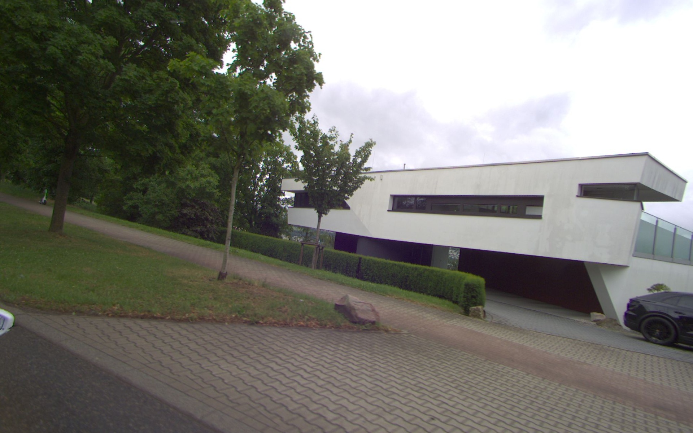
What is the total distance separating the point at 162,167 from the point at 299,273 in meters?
5.04

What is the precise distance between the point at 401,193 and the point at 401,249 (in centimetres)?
423

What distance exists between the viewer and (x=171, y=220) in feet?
85.6

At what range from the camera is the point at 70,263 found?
635cm

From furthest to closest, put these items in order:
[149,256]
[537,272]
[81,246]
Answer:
[537,272] → [149,256] → [81,246]

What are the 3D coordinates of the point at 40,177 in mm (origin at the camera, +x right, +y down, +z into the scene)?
(-26742, -4090, 30976)

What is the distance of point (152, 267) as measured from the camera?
7.33m

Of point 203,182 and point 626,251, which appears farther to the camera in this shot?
point 203,182

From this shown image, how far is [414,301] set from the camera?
954cm

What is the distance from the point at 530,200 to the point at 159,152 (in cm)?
1608

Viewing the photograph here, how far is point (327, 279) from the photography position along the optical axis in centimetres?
1115

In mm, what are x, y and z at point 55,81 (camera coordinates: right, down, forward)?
(-5911, -2819, 7201)

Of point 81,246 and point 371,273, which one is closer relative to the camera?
point 81,246

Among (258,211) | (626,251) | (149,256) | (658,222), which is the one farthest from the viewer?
(258,211)

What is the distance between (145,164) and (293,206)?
32.3 m

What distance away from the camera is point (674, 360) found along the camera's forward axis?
23.5 ft

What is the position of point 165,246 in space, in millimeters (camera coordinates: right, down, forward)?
(-6836, 727, 13308)

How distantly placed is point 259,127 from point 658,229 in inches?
740

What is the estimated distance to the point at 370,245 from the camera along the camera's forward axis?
2577 cm

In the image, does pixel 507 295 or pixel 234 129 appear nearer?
pixel 234 129

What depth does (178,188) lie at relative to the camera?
26041mm

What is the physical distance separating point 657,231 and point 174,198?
28.5m

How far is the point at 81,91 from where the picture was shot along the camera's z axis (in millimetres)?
7836
